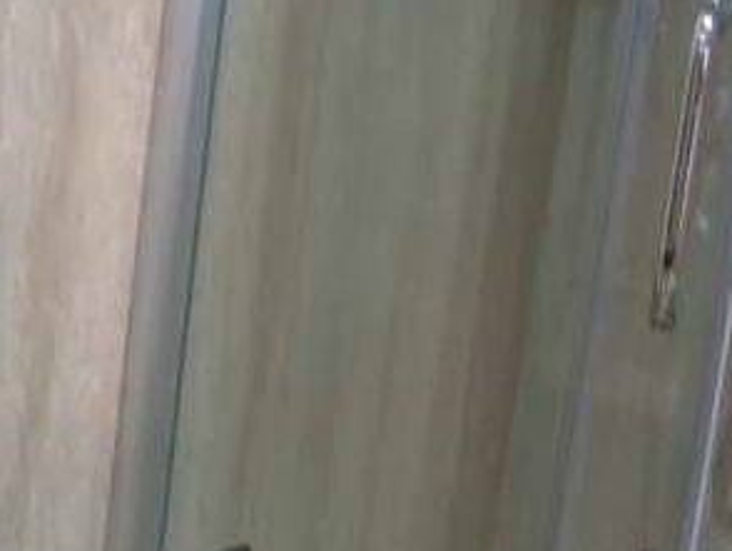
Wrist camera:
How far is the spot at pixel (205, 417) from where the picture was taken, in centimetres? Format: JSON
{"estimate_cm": 70}
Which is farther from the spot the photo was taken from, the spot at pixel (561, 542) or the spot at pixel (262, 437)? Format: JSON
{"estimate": "spot at pixel (262, 437)"}
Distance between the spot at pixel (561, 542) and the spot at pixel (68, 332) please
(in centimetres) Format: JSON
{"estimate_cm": 41}
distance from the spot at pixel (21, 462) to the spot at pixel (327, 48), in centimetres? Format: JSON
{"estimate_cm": 34}
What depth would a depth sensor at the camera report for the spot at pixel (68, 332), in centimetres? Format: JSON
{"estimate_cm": 67}
